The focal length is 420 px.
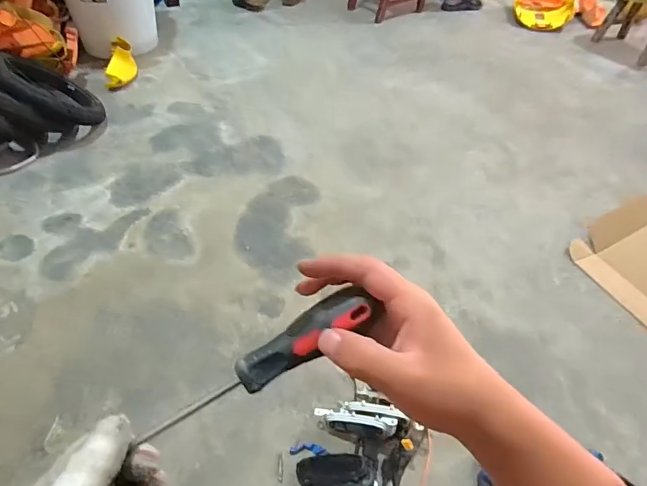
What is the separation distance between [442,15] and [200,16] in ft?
4.43

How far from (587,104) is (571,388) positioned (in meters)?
1.21

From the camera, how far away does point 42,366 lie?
0.96 meters

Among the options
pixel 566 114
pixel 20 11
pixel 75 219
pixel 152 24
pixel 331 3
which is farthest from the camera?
pixel 331 3

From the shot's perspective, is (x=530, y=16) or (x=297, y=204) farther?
(x=530, y=16)

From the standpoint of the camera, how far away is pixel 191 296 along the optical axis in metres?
1.02

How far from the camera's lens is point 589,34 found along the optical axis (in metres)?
2.31

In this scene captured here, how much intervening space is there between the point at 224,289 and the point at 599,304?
934mm

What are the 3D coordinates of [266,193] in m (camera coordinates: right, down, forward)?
(-0.184, -0.157, 1.325)

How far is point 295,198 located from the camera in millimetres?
1312

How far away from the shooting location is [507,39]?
2375mm

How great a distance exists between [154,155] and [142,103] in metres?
0.38

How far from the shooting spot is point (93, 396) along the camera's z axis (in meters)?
0.85

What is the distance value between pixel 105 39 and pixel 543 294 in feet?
6.38

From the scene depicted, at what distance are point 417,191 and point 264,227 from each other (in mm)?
546

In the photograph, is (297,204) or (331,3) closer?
(297,204)

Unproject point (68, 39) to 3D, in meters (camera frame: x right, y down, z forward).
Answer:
(-1.008, -0.798, 1.583)

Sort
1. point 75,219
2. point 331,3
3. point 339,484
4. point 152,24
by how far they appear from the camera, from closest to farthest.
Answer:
1. point 339,484
2. point 75,219
3. point 152,24
4. point 331,3

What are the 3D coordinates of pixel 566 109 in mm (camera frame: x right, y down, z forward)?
(912, -507, 1688)

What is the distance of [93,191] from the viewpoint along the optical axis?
126.0 cm

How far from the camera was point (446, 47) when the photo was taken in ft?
7.59

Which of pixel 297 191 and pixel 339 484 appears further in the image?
pixel 297 191

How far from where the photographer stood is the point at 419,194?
4.716 feet
